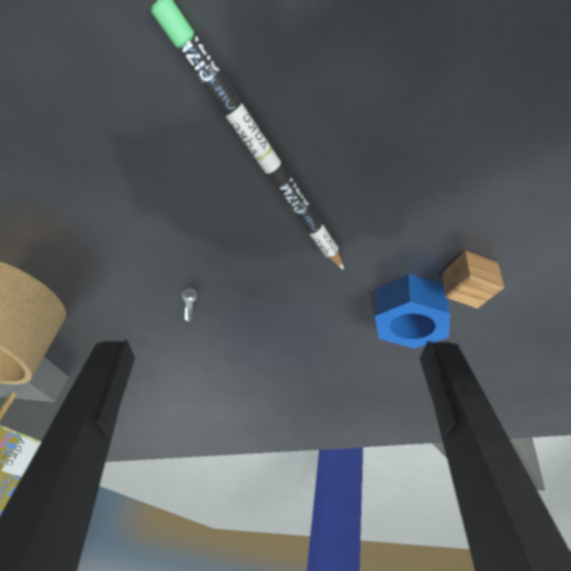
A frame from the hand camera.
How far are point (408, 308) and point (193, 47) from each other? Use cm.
15.4 cm
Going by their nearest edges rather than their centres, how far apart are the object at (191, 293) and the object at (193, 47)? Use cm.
9.5 cm
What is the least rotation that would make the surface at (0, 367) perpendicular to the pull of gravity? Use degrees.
87 deg
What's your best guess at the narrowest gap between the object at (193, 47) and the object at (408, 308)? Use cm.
2.7 cm
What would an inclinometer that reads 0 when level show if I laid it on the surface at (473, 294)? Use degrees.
0 deg
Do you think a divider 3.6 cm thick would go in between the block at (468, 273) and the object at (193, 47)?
yep
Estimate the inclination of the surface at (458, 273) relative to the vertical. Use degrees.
0 deg
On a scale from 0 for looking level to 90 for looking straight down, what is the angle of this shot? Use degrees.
40 deg
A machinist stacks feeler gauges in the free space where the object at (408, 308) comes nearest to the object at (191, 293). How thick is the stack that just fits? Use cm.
11.5 cm
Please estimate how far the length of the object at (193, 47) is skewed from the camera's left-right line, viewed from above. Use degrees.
58 deg
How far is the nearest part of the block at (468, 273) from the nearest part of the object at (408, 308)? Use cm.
0.8 cm
